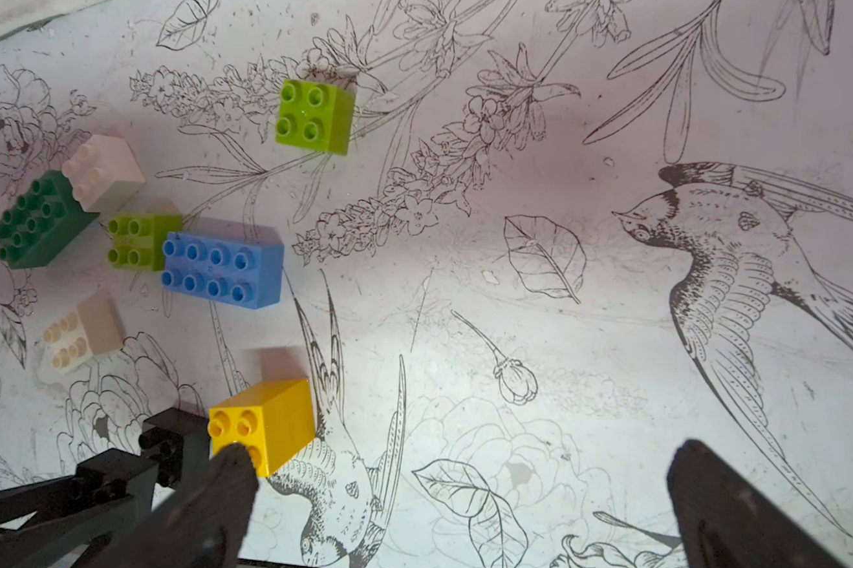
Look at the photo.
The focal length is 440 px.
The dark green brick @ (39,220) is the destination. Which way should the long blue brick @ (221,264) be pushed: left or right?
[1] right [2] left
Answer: 2
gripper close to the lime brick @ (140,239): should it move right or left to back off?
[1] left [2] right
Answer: 2
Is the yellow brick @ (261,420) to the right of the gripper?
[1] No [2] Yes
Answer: 1
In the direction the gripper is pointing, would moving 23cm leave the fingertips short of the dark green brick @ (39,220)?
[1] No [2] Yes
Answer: 1
